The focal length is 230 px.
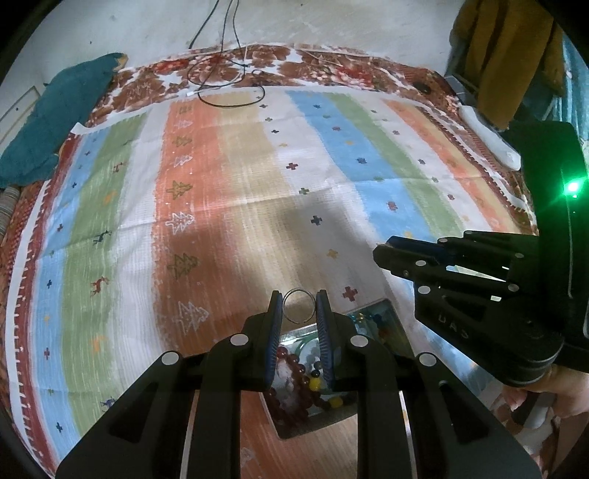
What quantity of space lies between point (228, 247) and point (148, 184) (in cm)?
19.1

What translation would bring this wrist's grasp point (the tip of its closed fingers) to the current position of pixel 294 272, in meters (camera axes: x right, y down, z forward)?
(-0.005, 0.001, 0.143)

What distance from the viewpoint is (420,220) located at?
352 mm

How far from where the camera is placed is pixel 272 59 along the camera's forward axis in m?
0.618

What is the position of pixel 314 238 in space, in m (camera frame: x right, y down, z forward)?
(0.022, -0.007, 0.304)

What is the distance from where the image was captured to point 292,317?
0.244 m

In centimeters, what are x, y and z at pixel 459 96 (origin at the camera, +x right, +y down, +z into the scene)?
(84.0, -76.6, 76.9)

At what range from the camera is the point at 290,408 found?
0.185 meters

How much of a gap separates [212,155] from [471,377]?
55.0 centimetres

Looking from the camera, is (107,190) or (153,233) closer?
(153,233)

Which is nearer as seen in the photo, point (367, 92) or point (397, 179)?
point (397, 179)

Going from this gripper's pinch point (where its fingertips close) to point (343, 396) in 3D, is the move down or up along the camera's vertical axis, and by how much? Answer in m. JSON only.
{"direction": "down", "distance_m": 0.128}

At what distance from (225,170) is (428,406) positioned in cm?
37.7

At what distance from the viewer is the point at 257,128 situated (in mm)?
418

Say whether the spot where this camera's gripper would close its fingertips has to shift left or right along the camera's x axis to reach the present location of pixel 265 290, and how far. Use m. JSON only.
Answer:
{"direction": "left", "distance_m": 0.038}

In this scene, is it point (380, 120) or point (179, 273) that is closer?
point (179, 273)

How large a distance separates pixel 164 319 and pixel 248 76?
2.315 feet

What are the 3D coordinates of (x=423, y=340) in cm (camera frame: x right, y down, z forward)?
(16.1, 12.5, 24.0)

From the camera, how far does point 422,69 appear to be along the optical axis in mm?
763

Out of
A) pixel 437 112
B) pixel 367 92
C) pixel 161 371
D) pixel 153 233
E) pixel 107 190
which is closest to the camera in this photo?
pixel 161 371

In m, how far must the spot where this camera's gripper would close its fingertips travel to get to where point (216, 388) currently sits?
0.083

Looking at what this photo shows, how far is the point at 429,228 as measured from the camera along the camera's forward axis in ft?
1.140

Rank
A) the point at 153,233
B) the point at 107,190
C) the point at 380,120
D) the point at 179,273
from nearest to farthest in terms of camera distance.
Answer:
1. the point at 179,273
2. the point at 153,233
3. the point at 107,190
4. the point at 380,120

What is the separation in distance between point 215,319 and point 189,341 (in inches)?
1.56

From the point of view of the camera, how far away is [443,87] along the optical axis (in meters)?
0.753

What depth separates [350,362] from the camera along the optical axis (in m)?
0.069

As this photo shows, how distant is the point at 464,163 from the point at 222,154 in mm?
662
